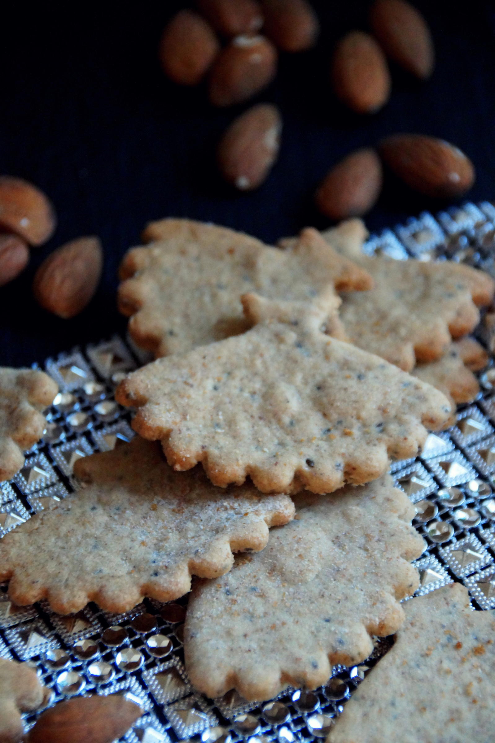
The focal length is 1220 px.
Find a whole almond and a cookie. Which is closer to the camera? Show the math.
Whole almond: pixel (428, 164), depth ≈ 28.8 cm
Cookie: pixel (282, 404), depth ≈ 22.8 cm
Comparison: 22.8 < 28.8
Closer: cookie
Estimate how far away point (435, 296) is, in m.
0.252
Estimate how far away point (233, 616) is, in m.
0.211
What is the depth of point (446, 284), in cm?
25.4
